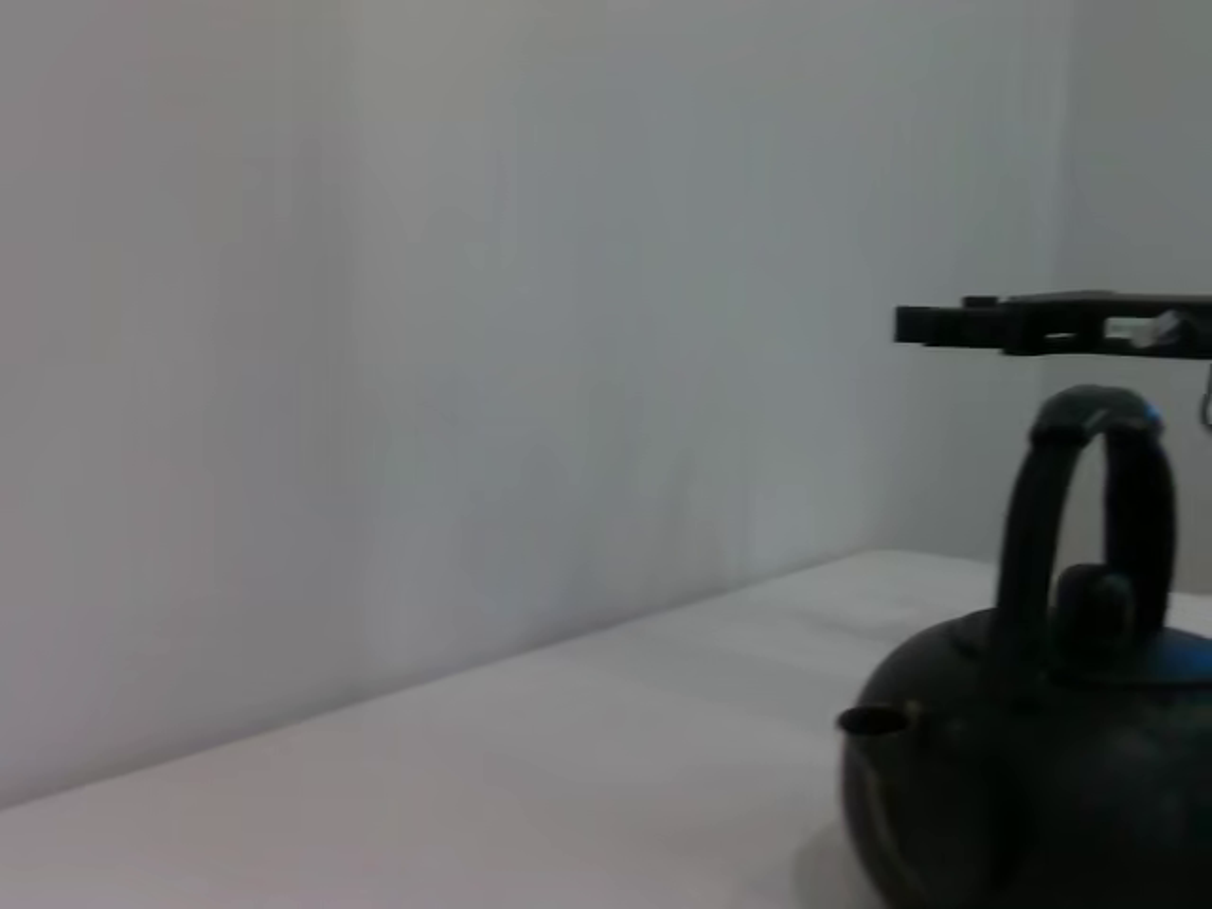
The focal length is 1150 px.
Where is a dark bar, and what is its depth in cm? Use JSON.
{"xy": [1051, 326], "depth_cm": 43.9}
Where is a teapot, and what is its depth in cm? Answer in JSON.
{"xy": [1033, 758], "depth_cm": 29.1}
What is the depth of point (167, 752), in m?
0.475
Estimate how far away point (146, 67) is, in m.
0.426
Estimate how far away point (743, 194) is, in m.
0.673
